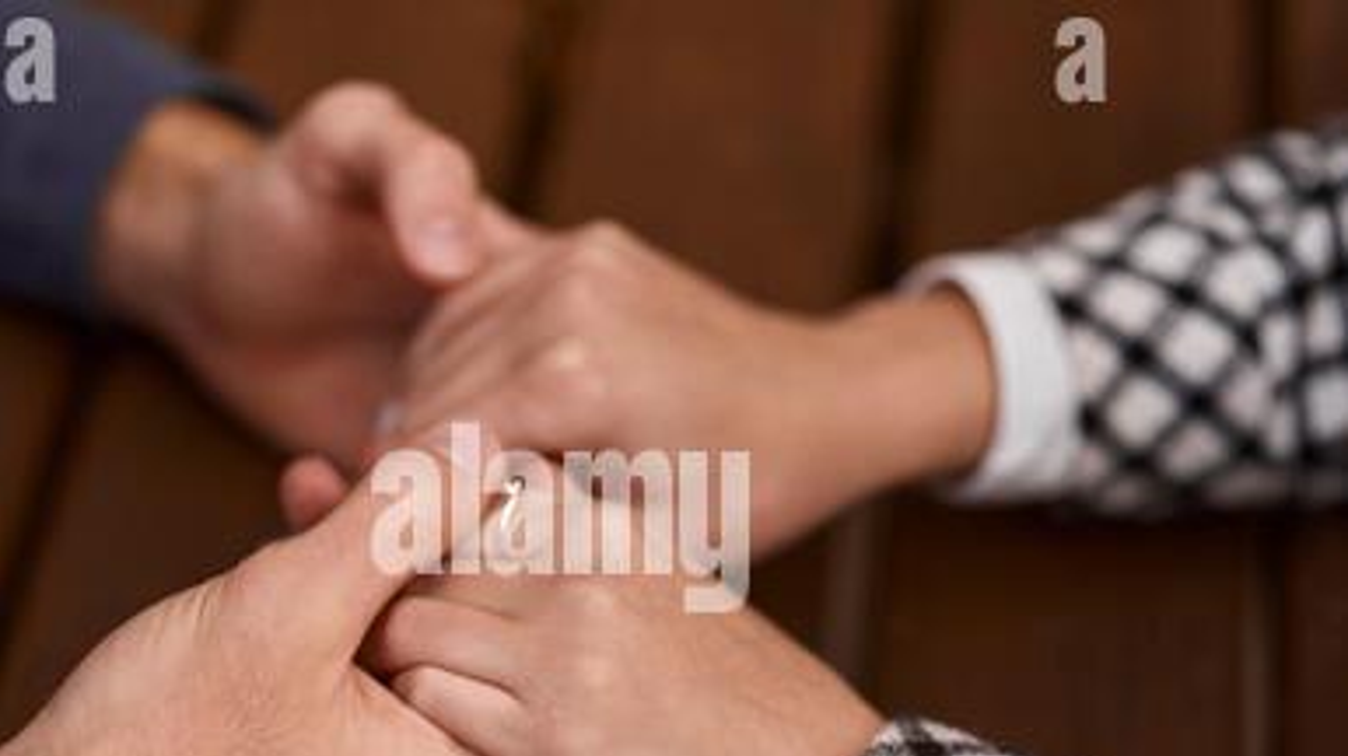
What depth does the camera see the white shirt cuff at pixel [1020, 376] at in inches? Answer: About 37.4 inches
